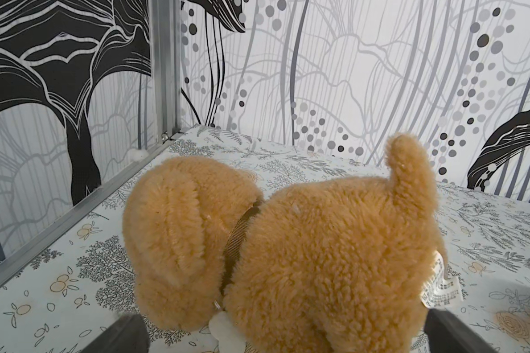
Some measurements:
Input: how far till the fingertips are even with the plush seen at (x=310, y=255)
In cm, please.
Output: 7
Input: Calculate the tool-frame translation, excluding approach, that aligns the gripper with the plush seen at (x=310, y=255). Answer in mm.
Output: right 17, down 38
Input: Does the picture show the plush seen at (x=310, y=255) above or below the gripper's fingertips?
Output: above
